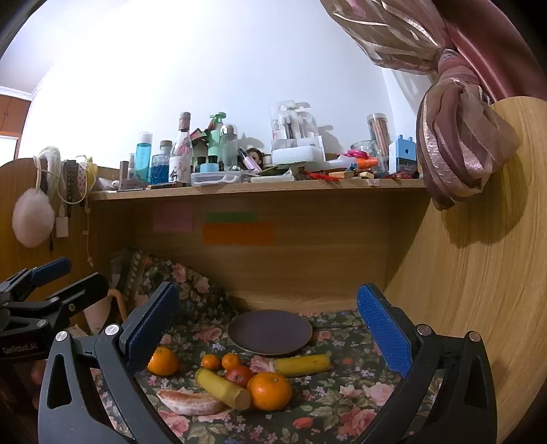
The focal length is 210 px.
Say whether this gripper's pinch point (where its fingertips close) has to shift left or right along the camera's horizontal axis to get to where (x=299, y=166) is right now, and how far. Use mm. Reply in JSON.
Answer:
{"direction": "right", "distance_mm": 50}

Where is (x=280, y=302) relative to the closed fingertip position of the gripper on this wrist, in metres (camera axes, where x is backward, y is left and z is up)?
(-0.441, -0.036, -0.180)

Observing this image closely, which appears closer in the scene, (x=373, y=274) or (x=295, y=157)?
(x=295, y=157)

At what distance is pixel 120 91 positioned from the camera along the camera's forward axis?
583 mm

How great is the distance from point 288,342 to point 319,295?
18.1 cm

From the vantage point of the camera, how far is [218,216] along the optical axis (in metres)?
0.57

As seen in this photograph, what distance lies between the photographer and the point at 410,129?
407mm

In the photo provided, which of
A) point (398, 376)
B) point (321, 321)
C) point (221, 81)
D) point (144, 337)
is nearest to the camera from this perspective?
point (144, 337)

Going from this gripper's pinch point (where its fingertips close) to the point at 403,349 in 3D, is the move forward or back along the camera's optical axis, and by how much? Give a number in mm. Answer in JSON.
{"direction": "back", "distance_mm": 74}

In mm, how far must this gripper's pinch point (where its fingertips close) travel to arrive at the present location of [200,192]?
263

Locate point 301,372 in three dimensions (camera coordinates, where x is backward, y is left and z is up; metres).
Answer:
(-0.301, -0.059, -0.254)

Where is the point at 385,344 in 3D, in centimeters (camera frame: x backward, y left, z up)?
(-6.9, -5.0, -5.0)

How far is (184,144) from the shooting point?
0.39 metres

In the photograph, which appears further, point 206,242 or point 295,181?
point 206,242

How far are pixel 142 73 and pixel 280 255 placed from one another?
873 mm

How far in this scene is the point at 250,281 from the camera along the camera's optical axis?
577 millimetres

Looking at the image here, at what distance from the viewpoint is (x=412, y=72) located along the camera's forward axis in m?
0.24

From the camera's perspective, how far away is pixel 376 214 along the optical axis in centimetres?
51.0

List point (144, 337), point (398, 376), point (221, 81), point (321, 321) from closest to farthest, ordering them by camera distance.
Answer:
point (144, 337)
point (398, 376)
point (321, 321)
point (221, 81)

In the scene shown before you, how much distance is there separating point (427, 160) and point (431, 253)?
213 millimetres

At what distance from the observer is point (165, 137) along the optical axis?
1.901ft

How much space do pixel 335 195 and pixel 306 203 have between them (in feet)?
0.26

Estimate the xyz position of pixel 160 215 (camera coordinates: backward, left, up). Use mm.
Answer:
(-595, 331, 33)

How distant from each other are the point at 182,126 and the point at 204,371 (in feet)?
1.54

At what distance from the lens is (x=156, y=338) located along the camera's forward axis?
72 mm

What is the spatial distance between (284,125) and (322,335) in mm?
515

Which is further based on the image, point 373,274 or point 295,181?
point 373,274
